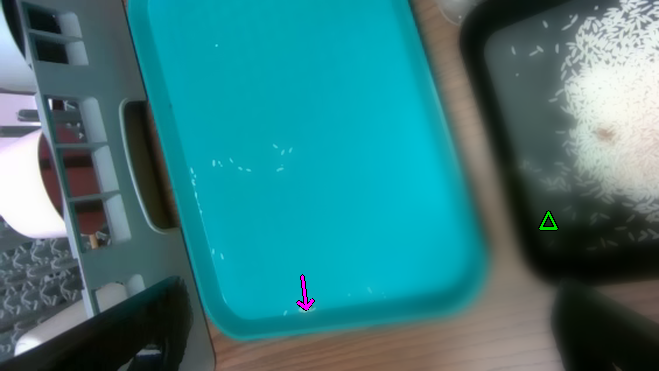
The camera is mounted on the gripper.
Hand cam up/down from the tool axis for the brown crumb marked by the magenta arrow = down
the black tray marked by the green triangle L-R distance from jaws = 12.5cm to the right
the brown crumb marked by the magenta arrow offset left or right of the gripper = 6.2cm to the left
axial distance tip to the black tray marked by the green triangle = 15.4cm
